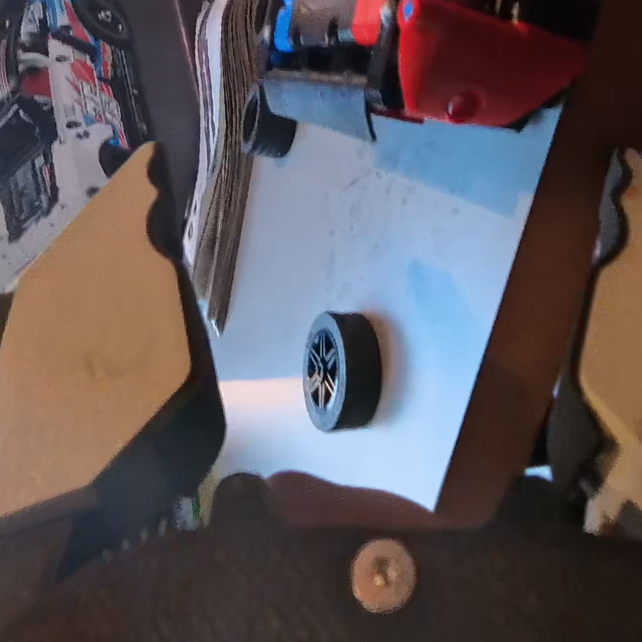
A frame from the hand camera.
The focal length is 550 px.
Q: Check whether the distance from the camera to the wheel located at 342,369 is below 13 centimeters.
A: Nope.
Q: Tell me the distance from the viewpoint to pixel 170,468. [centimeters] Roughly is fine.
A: 8 centimeters.
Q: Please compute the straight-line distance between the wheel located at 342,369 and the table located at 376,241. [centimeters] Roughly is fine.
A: 5 centimeters.
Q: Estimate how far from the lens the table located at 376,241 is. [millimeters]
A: 211 millimeters.
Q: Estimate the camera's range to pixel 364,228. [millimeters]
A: 221 millimeters.
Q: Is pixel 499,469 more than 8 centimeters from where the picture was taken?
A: Yep.
